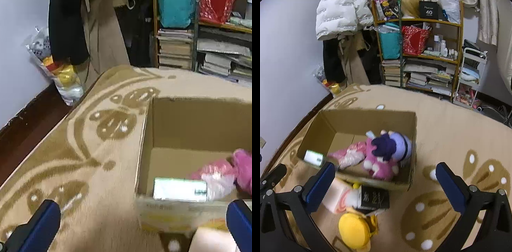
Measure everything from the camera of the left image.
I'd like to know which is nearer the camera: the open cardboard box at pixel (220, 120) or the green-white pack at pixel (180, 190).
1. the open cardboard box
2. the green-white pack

2. the green-white pack

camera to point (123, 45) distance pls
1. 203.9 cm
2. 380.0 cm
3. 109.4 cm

3. 109.4 cm

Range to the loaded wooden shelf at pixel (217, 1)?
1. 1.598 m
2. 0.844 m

2. 0.844 m

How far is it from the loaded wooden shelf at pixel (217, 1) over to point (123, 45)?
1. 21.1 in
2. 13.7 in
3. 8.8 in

1. 21.1 in

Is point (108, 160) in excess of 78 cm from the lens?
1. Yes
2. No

2. No

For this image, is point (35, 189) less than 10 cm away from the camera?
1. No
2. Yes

1. No

